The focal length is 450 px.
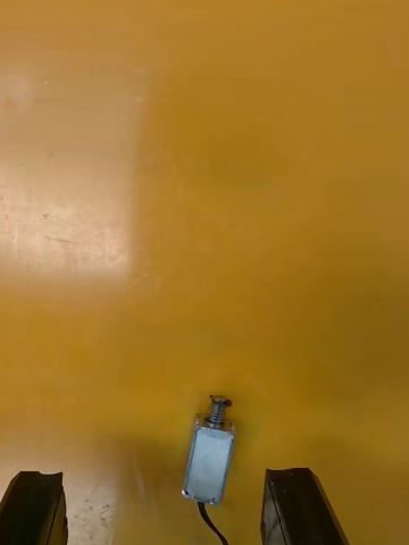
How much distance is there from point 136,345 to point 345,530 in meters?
0.08

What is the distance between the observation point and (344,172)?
125 millimetres

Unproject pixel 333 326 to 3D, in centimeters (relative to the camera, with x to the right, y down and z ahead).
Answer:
(3.6, 1.5, 12.8)

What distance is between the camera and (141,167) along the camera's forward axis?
0.415ft

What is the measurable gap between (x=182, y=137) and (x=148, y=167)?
1.3cm

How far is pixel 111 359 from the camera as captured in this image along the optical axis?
13.0cm

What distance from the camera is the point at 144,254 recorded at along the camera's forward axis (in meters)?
0.13

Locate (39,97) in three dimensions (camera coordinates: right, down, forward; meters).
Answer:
(-0.048, -0.051, 0.126)

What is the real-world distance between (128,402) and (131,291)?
1.31 inches

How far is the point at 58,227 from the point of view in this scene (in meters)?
0.13

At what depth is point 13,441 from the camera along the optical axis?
0.13 metres

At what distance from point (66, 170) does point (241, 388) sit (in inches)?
3.19

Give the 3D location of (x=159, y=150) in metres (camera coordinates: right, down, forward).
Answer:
(-0.013, -0.035, 0.126)

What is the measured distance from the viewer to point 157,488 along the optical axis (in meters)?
0.13

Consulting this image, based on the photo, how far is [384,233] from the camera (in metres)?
0.13

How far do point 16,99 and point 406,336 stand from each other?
13.0 centimetres

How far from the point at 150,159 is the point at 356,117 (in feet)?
0.19

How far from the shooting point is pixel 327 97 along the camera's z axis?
0.12 meters
